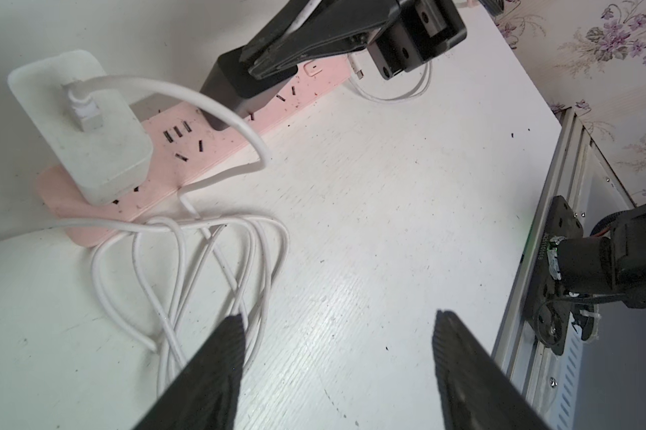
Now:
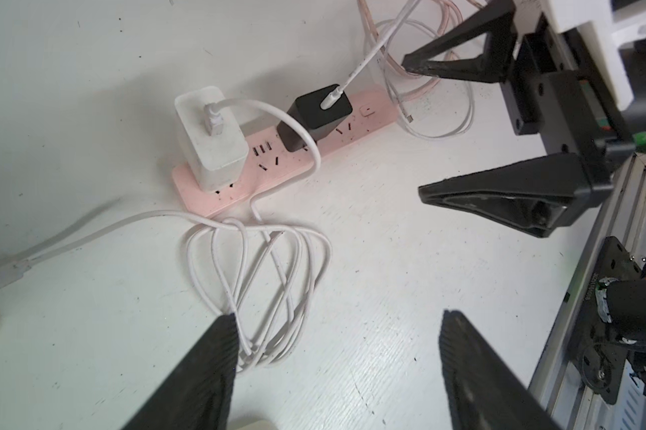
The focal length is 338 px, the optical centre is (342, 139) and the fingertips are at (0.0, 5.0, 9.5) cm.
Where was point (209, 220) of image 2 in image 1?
[127, 224]
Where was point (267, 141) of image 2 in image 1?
[183, 120]
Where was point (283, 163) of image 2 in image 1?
[210, 148]
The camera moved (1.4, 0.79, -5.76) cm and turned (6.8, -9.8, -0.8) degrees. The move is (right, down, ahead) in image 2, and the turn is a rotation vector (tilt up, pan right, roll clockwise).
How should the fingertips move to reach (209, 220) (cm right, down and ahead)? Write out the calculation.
Same point in image 1: (127, 224)
Lens distortion: small
Corrected for the turn = (127, 224) rotated by (-6.8, 9.8, 0.8) degrees = (194, 256)
Parallax in y = 256 - 220 = 36 px
Pixels from centre = 256 - 139 = 117 px
Depth = (focal length * move down - pixels from centre * move ahead) / parallax = (338 * 0.79 - 117 * (-5.76)) / 36 = (267.02 - (-673.92)) / 36 = 940.94 / 36 = 26.1 cm
Right of the camera ≈ -10.3 cm
Down from the camera ≈ 5.9 cm
Offset = (right, down, depth) - fingertips = (-10.3, 5.9, 26.1) - (0.0, 5.0, 9.5) = (-10.3, 0.9, 16.6) cm
Would the fingertips close on that exact spot? no
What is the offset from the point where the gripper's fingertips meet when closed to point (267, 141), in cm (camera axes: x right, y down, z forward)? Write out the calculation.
Same point in image 1: (183, 120)
Lens distortion: small, but non-square pixels can throw off triangulation
Depth ≈ 29.6 cm
Right of the camera = (x - centre x) * depth / focal length = (267 - 342) * 29.6 / 338 = -6.6 cm
Down from the camera = (y - centre y) * depth / focal length = (141 - 139) * 29.6 / 338 = 0.2 cm
Offset = (right, down, depth) - fingertips = (-6.6, 0.2, 29.6) - (0.0, 5.0, 9.5) = (-6.6, -4.8, 20.1) cm
Would the fingertips close on that exact spot? no
